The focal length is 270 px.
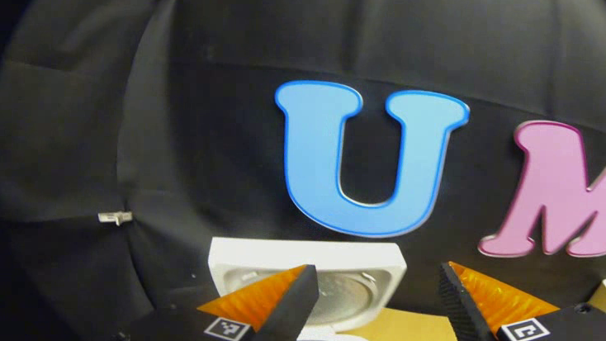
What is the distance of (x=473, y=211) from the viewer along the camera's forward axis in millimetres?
391

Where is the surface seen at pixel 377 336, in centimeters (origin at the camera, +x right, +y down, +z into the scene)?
(15.0, 49.9, 54.6)

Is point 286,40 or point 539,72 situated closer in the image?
point 539,72

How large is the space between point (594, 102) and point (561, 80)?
0.269ft

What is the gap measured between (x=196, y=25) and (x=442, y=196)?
726 mm

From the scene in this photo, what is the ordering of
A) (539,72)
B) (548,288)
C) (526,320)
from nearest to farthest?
(526,320)
(539,72)
(548,288)

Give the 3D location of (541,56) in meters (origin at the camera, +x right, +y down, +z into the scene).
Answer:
(0.370, -0.210, 0.255)

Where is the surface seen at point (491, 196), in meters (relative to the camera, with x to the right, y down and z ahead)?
(0.317, 0.058, 0.366)

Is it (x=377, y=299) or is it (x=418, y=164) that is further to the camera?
(x=418, y=164)

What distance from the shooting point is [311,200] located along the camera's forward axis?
524mm

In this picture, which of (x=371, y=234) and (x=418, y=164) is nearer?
(x=418, y=164)

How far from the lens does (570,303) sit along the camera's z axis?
0.332 metres

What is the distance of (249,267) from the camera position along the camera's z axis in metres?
0.272

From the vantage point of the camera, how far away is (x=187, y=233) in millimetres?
733

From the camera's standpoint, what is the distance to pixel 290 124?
0.492m

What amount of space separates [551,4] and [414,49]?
0.293 metres

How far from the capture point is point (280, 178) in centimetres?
54.6

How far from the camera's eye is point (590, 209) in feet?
0.858

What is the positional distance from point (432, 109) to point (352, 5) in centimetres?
26.2

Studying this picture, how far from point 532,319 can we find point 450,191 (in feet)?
1.281

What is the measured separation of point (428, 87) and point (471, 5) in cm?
19.5

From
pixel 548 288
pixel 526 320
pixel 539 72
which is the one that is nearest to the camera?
pixel 526 320

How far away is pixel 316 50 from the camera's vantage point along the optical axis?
0.432 metres
